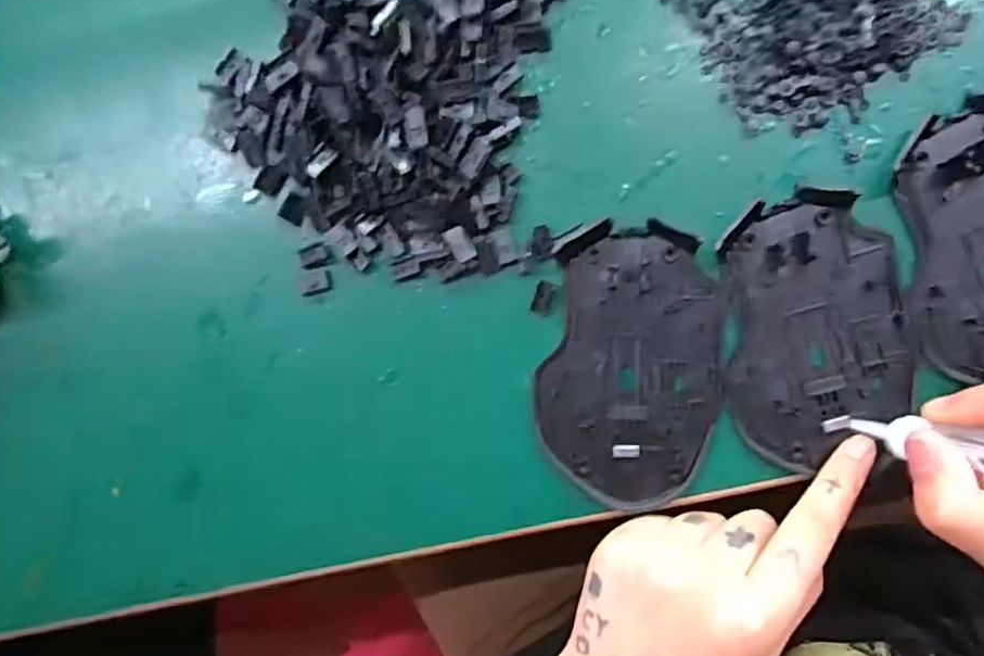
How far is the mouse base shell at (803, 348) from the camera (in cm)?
27.3
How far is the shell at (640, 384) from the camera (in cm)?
28.3
